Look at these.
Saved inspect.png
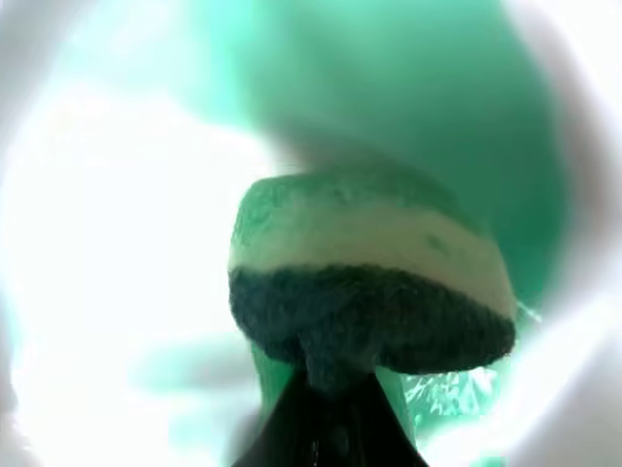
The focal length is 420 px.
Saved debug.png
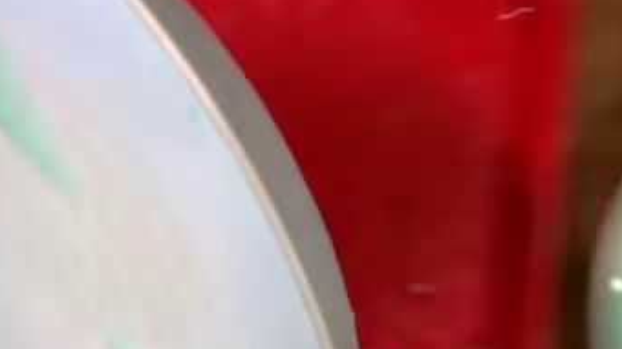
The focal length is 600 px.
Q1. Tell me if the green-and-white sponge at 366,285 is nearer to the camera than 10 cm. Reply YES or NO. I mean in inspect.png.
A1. YES.

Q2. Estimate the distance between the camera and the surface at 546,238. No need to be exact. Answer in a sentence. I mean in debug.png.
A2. The z-distance from the camera to the surface at 546,238 is 21 cm.

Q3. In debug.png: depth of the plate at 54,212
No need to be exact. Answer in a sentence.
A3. As far as I can tell, the plate at 54,212 is 13 cm from the camera.

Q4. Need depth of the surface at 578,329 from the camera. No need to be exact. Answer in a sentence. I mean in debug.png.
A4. Seen from the camera, the surface at 578,329 lies at a depth of 21 cm.

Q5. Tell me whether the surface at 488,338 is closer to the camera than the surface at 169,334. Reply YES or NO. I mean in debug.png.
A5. NO.

